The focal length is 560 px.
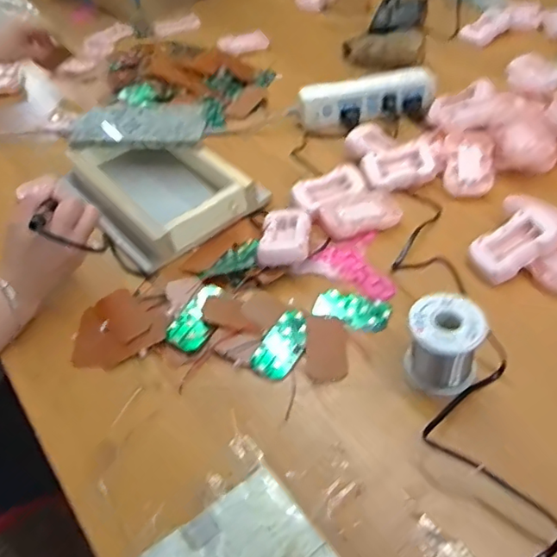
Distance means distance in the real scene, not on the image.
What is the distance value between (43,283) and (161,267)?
0.120 m

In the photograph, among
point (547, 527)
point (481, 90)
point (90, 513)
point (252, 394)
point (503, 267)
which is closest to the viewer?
point (547, 527)

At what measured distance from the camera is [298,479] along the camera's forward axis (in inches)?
17.24

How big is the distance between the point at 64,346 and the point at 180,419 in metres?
0.151

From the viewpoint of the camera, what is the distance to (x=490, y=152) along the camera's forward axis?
0.671 m

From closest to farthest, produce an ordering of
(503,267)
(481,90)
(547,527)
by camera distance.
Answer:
(547,527) → (503,267) → (481,90)

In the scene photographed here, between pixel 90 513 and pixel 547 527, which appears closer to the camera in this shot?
pixel 547 527

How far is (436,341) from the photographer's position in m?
0.446

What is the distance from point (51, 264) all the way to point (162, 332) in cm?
13.4

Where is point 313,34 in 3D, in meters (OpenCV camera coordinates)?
(0.062, -0.427, 0.986)

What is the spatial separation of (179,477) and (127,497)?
0.044 m

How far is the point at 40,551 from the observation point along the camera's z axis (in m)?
1.205

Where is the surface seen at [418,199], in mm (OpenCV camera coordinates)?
(166, -93, 656)

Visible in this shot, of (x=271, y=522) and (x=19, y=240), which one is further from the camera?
(x=19, y=240)

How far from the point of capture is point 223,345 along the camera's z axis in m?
0.533

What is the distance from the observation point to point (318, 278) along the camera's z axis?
0.588 meters

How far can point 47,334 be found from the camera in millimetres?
565

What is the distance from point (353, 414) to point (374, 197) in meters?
0.282

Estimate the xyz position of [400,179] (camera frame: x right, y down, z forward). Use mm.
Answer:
(147, -119, 671)

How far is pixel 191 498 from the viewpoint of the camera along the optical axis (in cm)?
43.5

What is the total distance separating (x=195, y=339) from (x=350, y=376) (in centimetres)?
15.4

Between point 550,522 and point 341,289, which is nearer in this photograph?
point 550,522

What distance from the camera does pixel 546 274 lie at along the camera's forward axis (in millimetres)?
546
